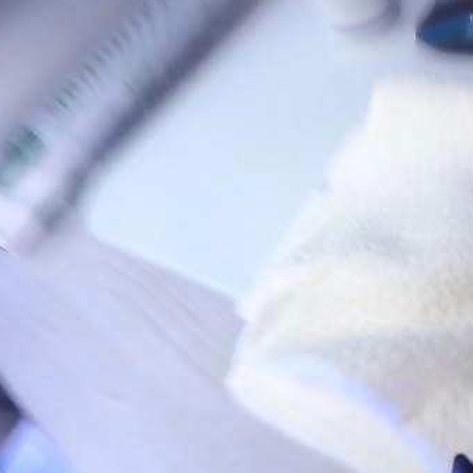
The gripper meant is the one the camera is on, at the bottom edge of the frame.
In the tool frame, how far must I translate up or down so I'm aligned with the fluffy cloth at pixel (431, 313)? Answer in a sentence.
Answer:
Move 9.1 cm down.
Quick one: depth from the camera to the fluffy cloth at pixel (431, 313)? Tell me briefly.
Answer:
About 26.4 cm.
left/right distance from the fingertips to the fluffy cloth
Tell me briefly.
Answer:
7.5 cm to the right, approximately.
